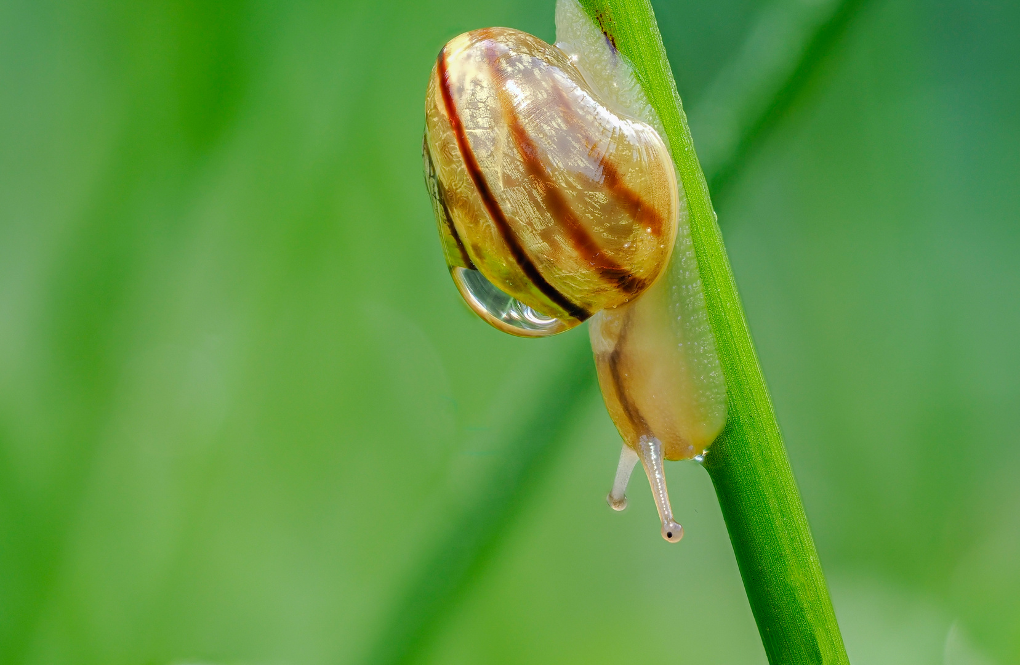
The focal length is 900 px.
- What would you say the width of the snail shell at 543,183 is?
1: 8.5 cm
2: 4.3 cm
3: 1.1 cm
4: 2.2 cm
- 3: 1.1 cm
